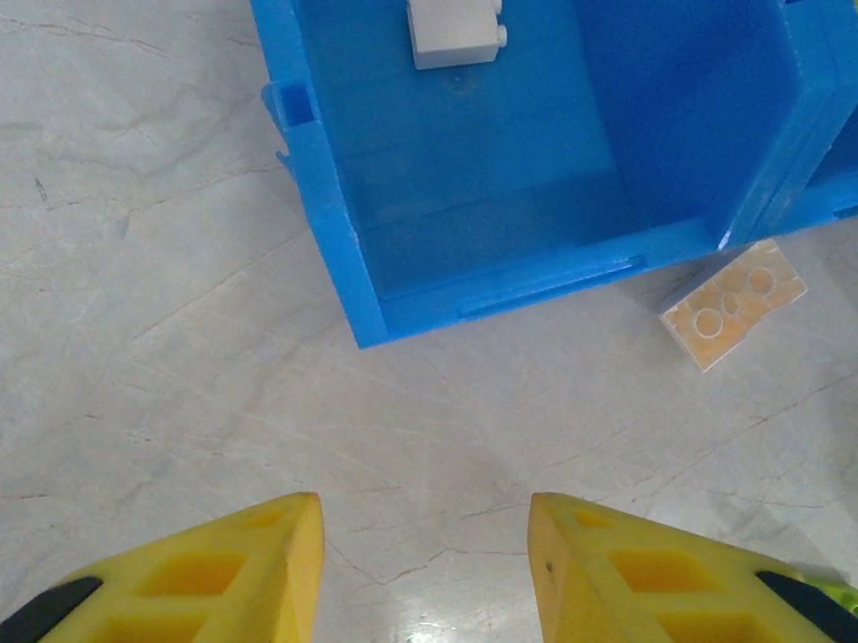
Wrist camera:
I need the width of the beige lego seen at (711, 320).
1: 32 millimetres
2: 8 millimetres
3: 4 millimetres
4: 16 millimetres
Answer: 1
Checking: how far is the beige lego seen at (711, 320) from the blue bin seen at (636, 137)?
1: 158 millimetres
2: 504 millimetres
3: 88 millimetres
4: 282 millimetres
Answer: 3
